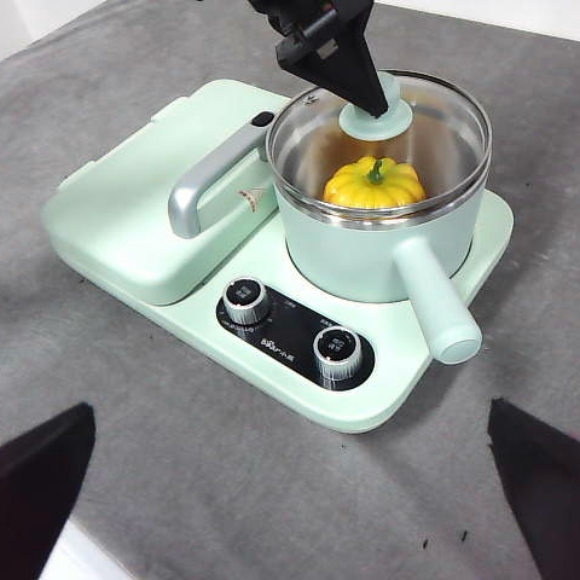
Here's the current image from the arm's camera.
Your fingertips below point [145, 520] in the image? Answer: No.
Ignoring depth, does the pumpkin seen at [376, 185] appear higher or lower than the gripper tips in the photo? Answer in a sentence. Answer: The pumpkin seen at [376, 185] is higher in the photo.
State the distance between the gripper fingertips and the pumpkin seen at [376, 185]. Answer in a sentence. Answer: It's 12.7 in.
